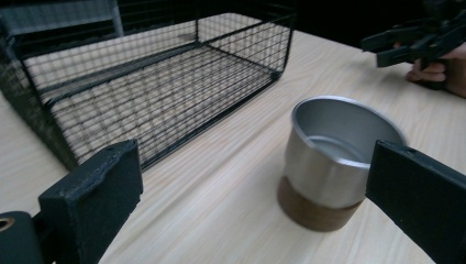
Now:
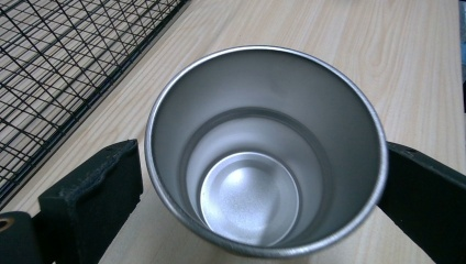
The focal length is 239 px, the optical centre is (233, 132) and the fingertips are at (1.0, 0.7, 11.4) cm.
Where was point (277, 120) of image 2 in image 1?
[340, 145]
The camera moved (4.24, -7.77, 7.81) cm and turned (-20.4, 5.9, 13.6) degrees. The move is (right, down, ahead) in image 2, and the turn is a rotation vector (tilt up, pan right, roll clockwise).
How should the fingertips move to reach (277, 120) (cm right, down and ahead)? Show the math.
Same point in image 1: (340, 145)
Lens distortion: small
Without the rotation = (340, 145) rotated by (20.4, -5.9, -13.6) degrees = (307, 36)
Disparity in y = 36 - 120 = -84 px
Pixels from centre = 36 - 132 = -96 px
Depth = (focal length * move down - pixels from centre * move ahead) / disparity = (239 * (-7.77) - (-96) * 7.81) / (-84) = (-1857.03 - (-749.76)) / (-84) = -1107.27 / (-84) = 13.2 cm
Right of the camera = (x - centre x) * depth / focal length = (277 - 233) * 13.2 / 239 = 2.4 cm
Down from the camera = (y - centre y) * depth / focal length = (120 - 132) * 13.2 / 239 = -0.7 cm
From the fingertips = (right, down, depth) - fingertips = (2.4, -0.7, 13.2) - (1.0, 0.7, 11.4) = (1.4, -1.4, 1.8) cm
Between the fingers? no
